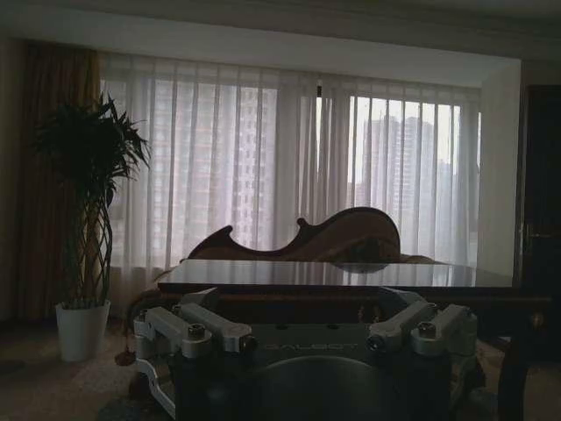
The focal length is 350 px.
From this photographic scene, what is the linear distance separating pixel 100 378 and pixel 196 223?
1450mm

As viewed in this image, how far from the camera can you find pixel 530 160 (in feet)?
8.097

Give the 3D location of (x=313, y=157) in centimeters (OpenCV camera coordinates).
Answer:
(29.3, -53.9, 327.2)

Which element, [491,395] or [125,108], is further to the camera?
[125,108]

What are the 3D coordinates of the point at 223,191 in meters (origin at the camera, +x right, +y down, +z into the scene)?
(-0.533, -0.208, 3.158)

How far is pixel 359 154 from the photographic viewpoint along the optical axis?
336.3 cm

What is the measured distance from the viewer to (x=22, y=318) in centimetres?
279.0

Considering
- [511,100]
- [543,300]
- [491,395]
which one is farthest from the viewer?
[511,100]

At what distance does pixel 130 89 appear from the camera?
9.994 ft

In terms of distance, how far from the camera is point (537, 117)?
2.455 meters

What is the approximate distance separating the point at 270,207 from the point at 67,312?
1772 millimetres

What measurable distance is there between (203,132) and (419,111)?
2128mm

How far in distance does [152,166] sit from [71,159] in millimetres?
888

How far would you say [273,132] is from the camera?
322.5cm

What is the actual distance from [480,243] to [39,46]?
4031 millimetres

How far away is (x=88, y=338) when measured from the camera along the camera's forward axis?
7.316 feet

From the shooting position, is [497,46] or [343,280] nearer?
[343,280]

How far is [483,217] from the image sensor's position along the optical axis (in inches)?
115.17

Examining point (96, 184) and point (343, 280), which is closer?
point (343, 280)

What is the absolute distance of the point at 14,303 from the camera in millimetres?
2802

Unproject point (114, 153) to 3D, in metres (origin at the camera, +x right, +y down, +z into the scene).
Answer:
(-1.131, -0.407, 2.313)

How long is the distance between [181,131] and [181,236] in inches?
37.28

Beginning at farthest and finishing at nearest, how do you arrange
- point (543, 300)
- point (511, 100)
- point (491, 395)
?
1. point (511, 100)
2. point (491, 395)
3. point (543, 300)
